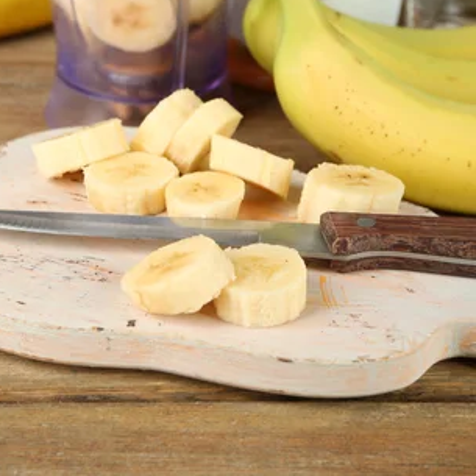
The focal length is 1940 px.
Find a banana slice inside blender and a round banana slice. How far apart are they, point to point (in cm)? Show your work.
Banana slice inside blender: at (133, 16), depth ≈ 72.5 cm
Round banana slice: at (180, 277), depth ≈ 59.0 cm
Difference across the image ≈ 8.0 cm
Depth difference = 72.5 − 59.0 = 13.5 cm
Straight-line distance = √(difference across the image² + depth difference²) = √(8.0² + 13.5²) = 15.7 cm
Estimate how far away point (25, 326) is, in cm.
60.0
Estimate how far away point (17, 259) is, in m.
0.63
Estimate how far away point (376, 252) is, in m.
0.62
